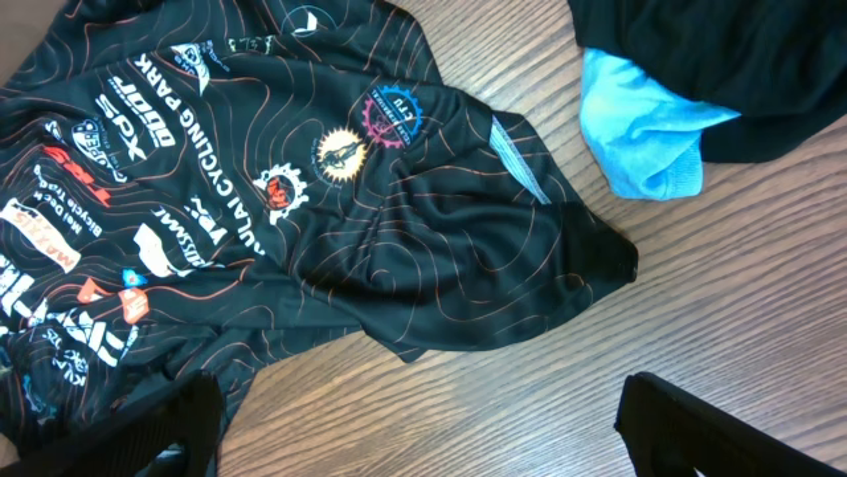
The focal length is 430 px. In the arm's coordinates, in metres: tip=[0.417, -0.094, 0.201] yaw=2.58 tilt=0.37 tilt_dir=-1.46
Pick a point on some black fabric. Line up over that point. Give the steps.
Black fabric: at (745, 54)
Where the gripper would land: (491, 246)
Offset right in the image: about 0.120 m
Offset up in the image: about 0.104 m
Image right, in the arm's axes = (cos(yaw), sin(yaw)) = (cos(2.58), sin(2.58)) = (-0.846, 0.533)
Image up, in the arm's axes = (-sin(yaw), cos(yaw)) = (-0.533, -0.846)
Move = offset right * image right + offset up * image up = 0.120 * (-0.846, 0.533) + 0.104 * (-0.533, -0.846) = (-0.157, -0.024) m
New position = tip + move = (0.417, -0.094) + (-0.157, -0.024) = (0.260, -0.118) m
Distance to move = sqrt((-0.157)^2 + (-0.024)^2) = 0.159 m
Lined up before the move (within 0.02 m)? 0.159 >= 0.02, so no
